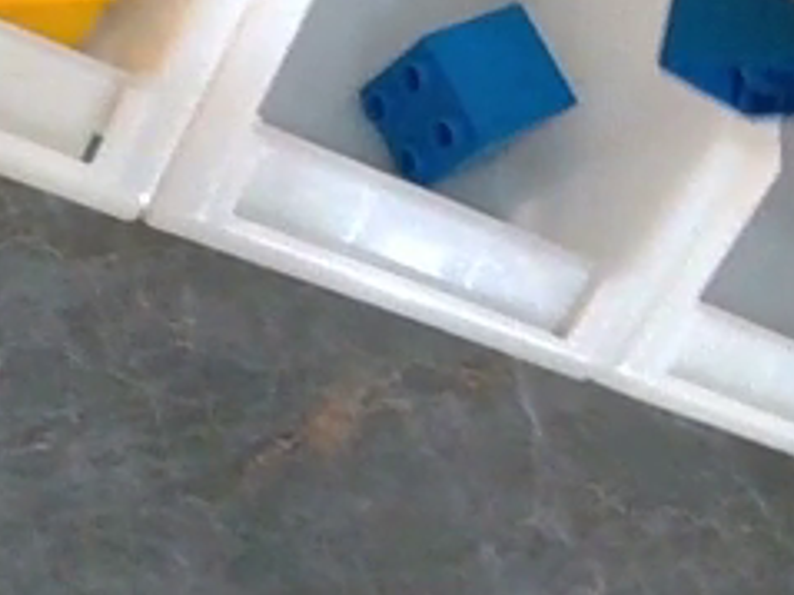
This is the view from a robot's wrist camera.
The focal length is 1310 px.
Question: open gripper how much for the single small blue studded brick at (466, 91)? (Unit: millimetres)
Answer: Around 34 millimetres

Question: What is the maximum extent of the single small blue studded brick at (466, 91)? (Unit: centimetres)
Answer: Around 5.0 centimetres

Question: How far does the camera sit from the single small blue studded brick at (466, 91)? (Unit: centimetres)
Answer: Around 32.4 centimetres

